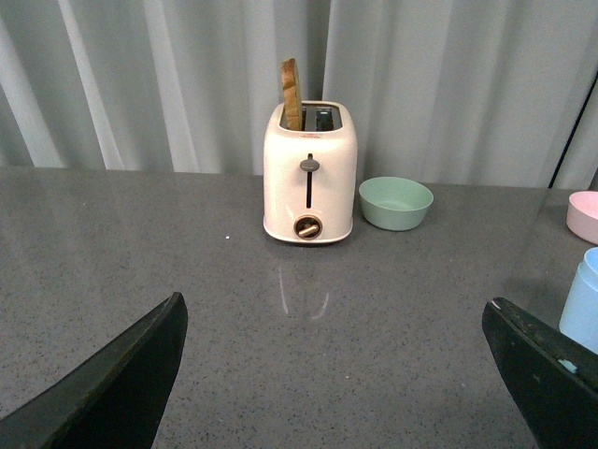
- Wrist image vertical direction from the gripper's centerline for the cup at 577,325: down
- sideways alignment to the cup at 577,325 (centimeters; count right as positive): 28.7
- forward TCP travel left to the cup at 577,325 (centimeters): 21.0
